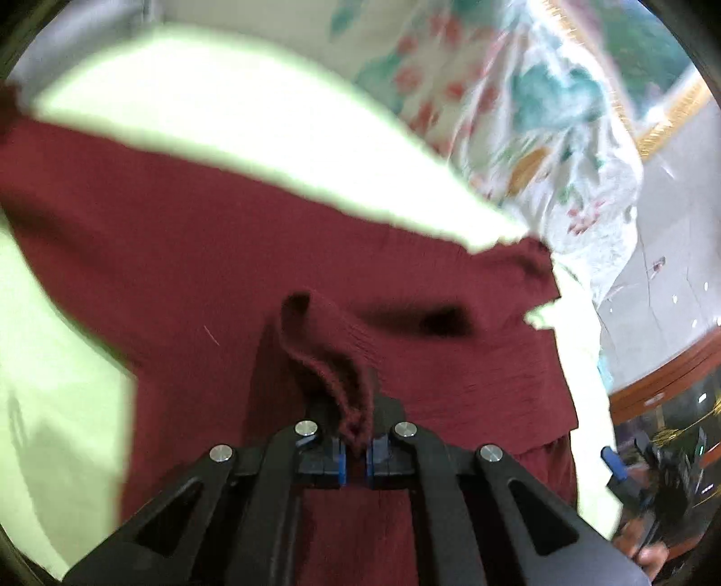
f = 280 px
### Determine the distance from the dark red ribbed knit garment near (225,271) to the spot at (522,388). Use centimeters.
25.6 centimeters.

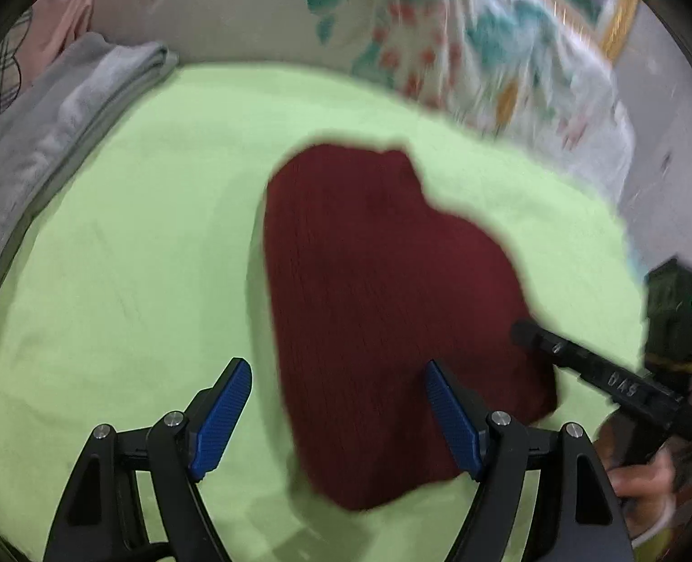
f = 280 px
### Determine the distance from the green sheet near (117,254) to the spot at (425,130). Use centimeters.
43.8 centimeters.

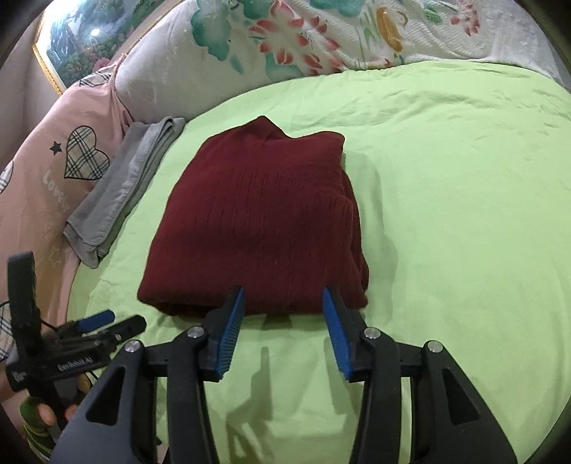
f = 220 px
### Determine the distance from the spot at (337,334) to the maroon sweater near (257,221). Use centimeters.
11.7 centimeters.

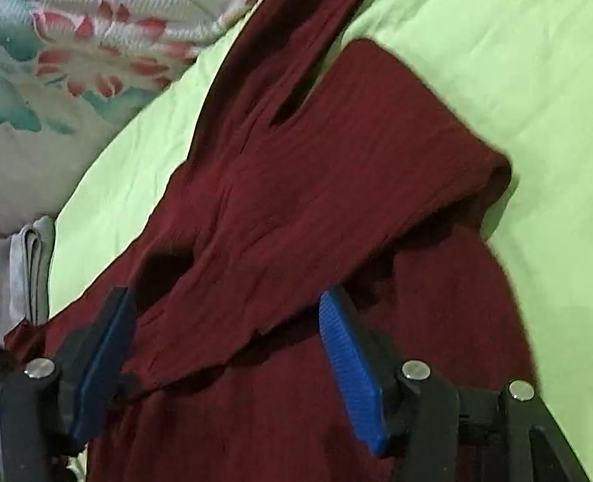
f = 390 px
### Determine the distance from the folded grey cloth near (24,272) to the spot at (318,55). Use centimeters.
65.6 centimeters.

